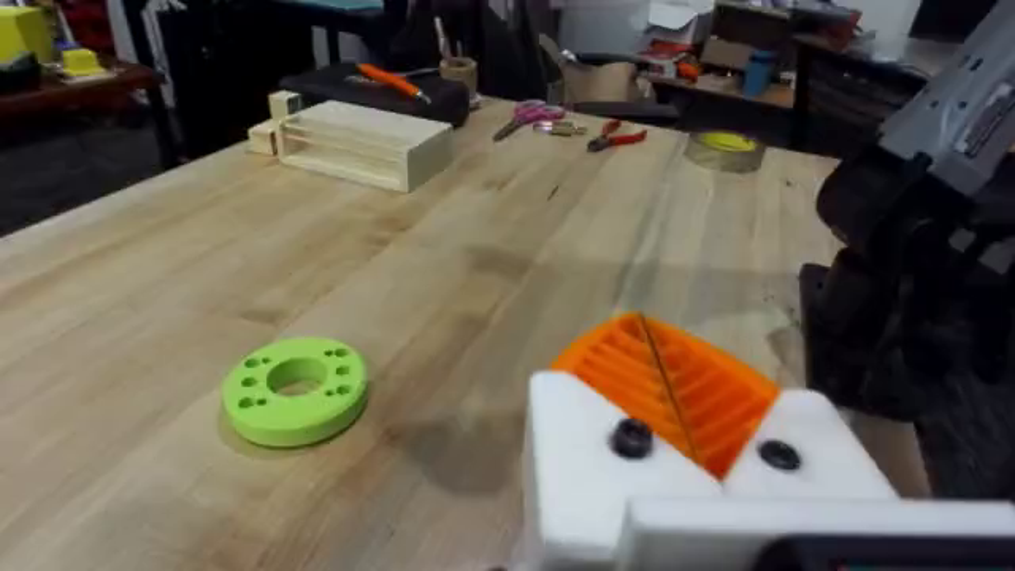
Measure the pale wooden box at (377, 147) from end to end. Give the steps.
True size ~ 21.2 cm
Edge pixels: (279, 128), (449, 162)
Apparent size = sqrt((449 - 279)**2 + (162 - 128)**2) = 173 px
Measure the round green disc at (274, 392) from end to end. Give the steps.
True size ~ 8.7 cm
Edge pixels: (222, 392), (365, 392)
Apparent size = 365 - 222 = 143 px
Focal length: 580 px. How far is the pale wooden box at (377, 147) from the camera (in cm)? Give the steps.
Depth = focal length * true size / apparent size = 580 * 21.2 / 173 = 71.1 cm
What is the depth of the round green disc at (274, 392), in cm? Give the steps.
Depth = focal length * true size / apparent size = 580 * 8.7 / 143 = 35.3 cm
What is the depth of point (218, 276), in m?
0.50
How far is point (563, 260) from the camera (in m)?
0.56
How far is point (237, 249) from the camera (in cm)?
53.9
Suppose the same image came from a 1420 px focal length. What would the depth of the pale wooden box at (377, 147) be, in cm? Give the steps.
Depth = focal length * true size / apparent size = 1420 * 21.2 / 173 = 174.0 cm
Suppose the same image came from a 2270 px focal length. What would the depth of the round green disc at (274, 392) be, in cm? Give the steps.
Depth = focal length * true size / apparent size = 2270 * 8.7 / 143 = 138.1 cm
